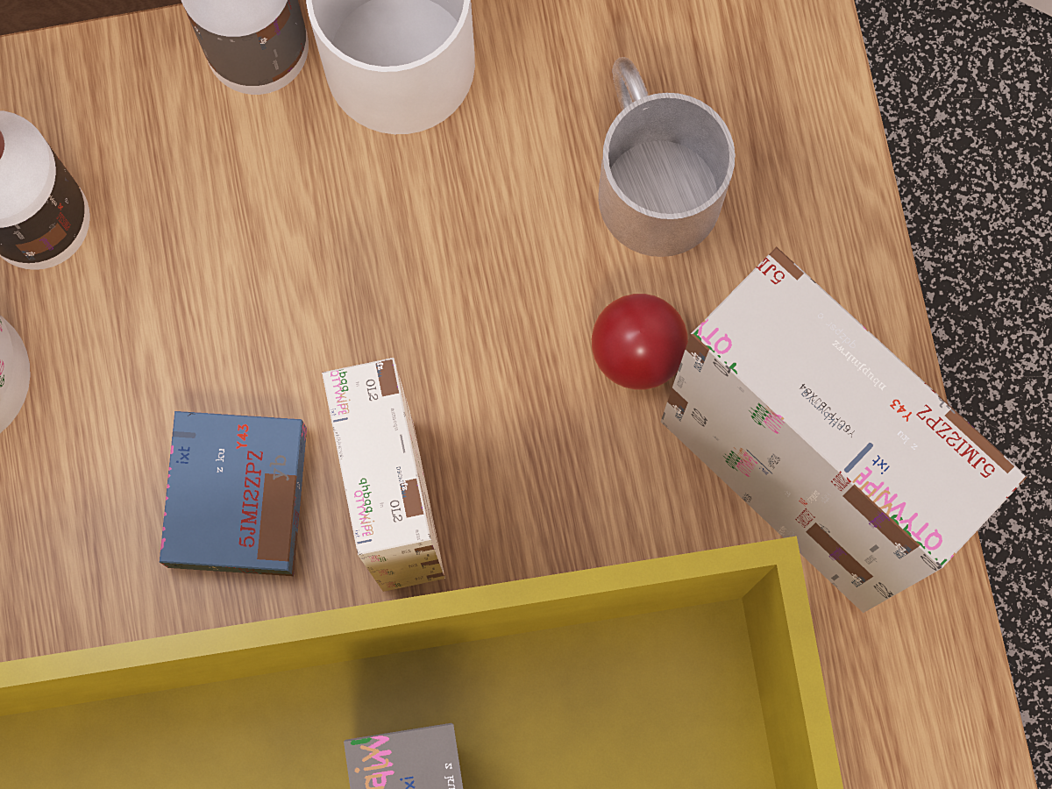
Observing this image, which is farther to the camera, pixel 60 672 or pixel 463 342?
pixel 463 342

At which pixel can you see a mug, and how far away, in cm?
[662,167], 121.5 cm

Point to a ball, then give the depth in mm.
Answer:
(639, 341), 1142 mm

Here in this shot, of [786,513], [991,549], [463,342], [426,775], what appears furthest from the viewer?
[991,549]

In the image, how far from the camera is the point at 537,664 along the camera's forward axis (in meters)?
1.159

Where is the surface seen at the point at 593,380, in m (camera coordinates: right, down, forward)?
(0.040, -0.008, 1.194)

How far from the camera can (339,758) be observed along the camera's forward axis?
1.149 meters

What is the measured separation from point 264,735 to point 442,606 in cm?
20.6

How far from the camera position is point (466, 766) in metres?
1.148

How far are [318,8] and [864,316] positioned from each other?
362mm

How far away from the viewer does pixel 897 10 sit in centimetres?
196.8

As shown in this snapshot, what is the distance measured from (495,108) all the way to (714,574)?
0.359 m

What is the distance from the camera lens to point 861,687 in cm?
115.9

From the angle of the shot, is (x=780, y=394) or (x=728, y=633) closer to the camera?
(x=780, y=394)

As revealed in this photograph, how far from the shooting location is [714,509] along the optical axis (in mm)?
1179

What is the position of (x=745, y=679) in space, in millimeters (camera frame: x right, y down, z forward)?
(124, 161, 1157)

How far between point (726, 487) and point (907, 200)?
2.699 feet

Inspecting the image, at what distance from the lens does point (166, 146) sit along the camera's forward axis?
1.222 meters

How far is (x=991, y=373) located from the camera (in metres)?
1.898
